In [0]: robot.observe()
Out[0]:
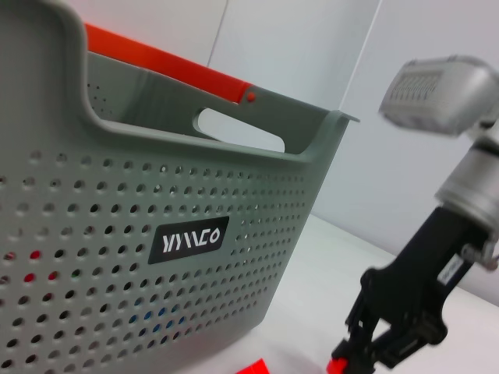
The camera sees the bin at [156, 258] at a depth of 239 mm.
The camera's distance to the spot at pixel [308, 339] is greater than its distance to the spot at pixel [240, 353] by 62 mm.
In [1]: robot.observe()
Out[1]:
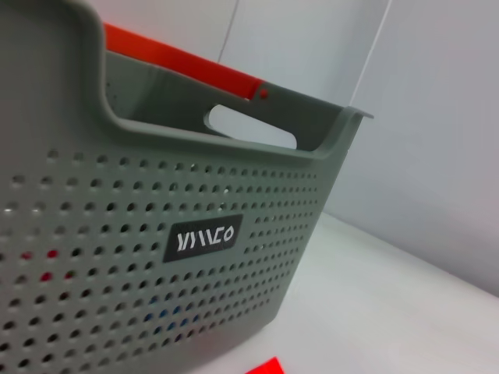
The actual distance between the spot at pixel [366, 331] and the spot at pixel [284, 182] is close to 241 mm.
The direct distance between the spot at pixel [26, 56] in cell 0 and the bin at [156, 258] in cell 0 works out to 119 mm.
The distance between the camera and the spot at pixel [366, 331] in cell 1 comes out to 469 mm.
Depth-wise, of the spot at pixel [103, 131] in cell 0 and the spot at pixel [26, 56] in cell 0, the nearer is the spot at pixel [26, 56] in cell 0.
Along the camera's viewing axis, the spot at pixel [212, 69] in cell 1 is 487 mm out.
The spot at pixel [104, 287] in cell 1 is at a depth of 213 mm.
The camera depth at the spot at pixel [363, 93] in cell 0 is 869 mm.
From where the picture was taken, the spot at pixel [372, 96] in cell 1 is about 865 mm away.
